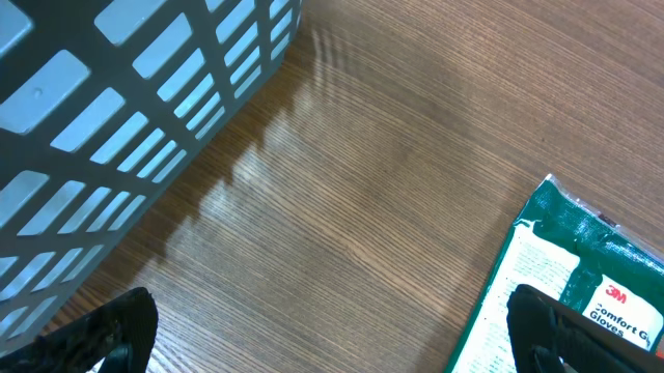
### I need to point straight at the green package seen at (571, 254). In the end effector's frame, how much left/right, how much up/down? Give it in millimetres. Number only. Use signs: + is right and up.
183, -87

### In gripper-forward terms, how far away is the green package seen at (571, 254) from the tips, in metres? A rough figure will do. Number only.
0.14

